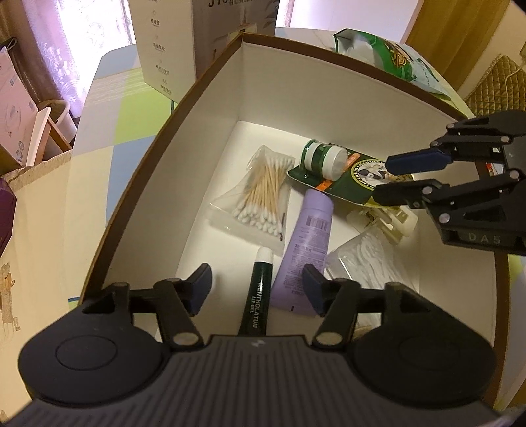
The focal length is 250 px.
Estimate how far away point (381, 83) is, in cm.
18.7
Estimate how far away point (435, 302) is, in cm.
17.6
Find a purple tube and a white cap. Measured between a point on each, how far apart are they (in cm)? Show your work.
Purple tube: at (307, 246), depth ≈ 20.4 cm
White cap: at (265, 255), depth ≈ 20.6 cm
Offset in the image plane ≈ 3.6 cm
Depth offset = 20.6 - 20.4 = 0.2 cm
Distance = √(offset in the image plane² + depth offset²) = √(3.6² + 0.2²) = 3.6 cm
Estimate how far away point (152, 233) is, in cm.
13.4
